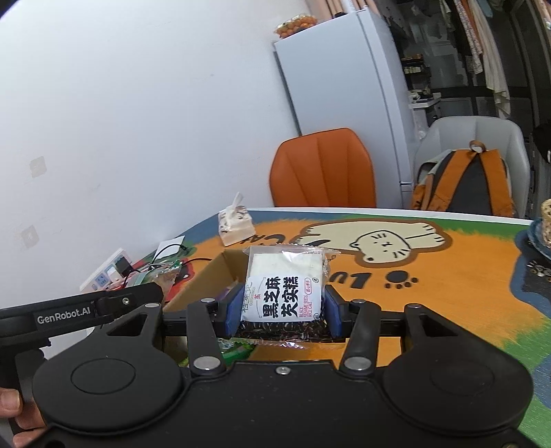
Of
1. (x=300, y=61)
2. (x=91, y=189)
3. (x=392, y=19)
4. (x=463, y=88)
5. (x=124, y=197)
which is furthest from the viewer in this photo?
(x=463, y=88)

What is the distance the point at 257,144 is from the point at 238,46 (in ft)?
1.646

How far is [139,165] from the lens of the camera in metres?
0.745

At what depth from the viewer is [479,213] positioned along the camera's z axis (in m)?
0.579

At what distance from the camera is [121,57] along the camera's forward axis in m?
0.612

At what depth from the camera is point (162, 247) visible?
2.545ft

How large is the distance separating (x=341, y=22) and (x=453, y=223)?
99.0 cm

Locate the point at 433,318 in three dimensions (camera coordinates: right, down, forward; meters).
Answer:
(0.053, 0.032, 0.076)

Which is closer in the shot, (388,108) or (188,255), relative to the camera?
(188,255)

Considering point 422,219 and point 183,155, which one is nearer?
point 422,219

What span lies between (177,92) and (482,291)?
1.039 m

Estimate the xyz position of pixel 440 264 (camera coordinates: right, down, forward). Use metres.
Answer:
(0.253, 0.059, 0.356)

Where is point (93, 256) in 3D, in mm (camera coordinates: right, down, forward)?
(-593, 91, 642)

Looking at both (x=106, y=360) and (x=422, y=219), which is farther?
(x=422, y=219)

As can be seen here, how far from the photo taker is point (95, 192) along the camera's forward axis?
637 mm

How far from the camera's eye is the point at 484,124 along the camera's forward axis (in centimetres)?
65.1

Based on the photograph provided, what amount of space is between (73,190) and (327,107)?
3.617 feet

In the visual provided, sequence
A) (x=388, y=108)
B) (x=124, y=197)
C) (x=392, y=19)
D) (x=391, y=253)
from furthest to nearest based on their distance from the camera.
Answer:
(x=392, y=19), (x=388, y=108), (x=124, y=197), (x=391, y=253)

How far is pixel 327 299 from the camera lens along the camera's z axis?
12.0 centimetres

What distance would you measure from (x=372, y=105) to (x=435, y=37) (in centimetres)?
259.7

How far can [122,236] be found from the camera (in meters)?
0.718

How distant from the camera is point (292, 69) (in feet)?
3.646

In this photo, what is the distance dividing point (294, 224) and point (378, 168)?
68.3 cm
